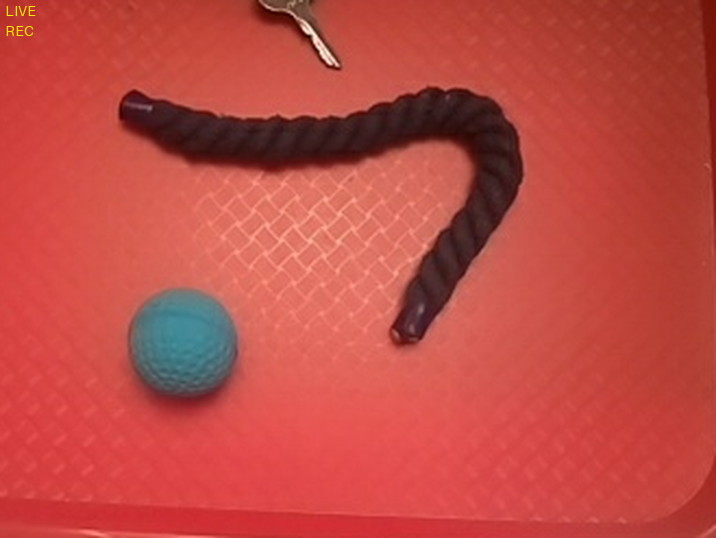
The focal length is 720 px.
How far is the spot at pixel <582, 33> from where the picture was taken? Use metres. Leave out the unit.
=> 0.344
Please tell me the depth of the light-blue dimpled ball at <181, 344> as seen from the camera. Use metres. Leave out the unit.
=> 0.268
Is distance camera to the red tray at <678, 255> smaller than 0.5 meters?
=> yes
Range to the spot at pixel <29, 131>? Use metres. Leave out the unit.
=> 0.302
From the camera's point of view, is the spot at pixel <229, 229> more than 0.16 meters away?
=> yes
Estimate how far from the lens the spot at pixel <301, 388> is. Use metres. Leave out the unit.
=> 0.294
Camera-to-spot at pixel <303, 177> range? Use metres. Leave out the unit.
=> 0.313
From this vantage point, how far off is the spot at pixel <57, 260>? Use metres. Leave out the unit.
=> 0.292
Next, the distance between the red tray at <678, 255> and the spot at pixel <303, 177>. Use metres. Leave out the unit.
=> 0.165
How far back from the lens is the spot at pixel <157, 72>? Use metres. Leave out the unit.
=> 0.314
